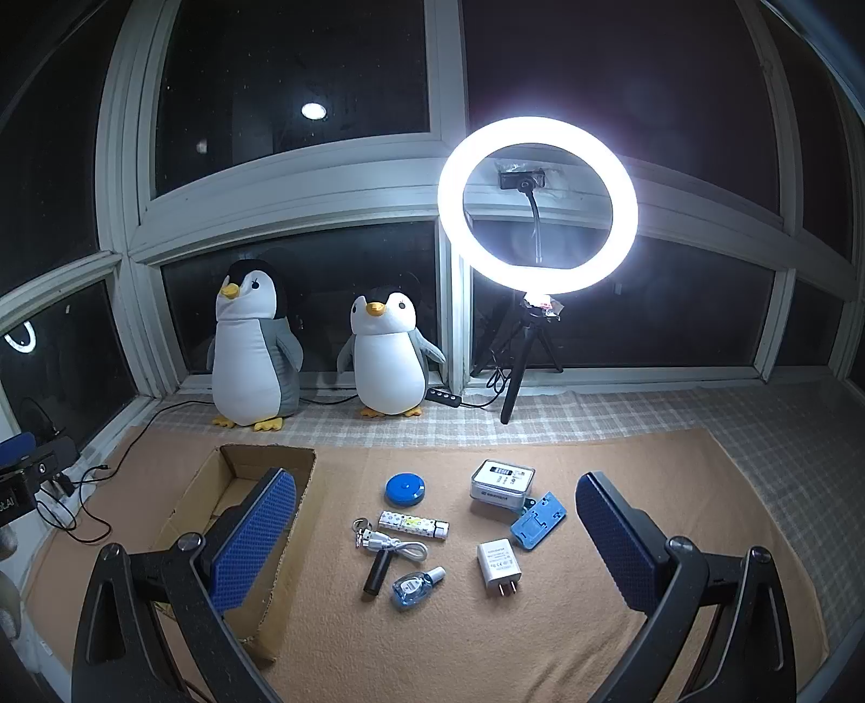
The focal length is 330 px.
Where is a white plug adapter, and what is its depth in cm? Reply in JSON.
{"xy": [499, 566], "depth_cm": 29.1}
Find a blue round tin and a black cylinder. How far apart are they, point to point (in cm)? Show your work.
Blue round tin: pixel (406, 488), depth ≈ 40.6 cm
Black cylinder: pixel (377, 572), depth ≈ 29.8 cm
Gap in the image plane ≈ 6.3 cm
Depth gap = 40.6 − 29.8 = 10.8 cm
Total distance = √(gap in the image plane² + depth gap²) = √(6.3² + 10.8²) = 12.5 cm
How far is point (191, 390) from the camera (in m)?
0.657
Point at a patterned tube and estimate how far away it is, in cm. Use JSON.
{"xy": [414, 523], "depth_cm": 36.0}
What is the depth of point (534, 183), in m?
0.405
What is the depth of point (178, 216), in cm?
45.0
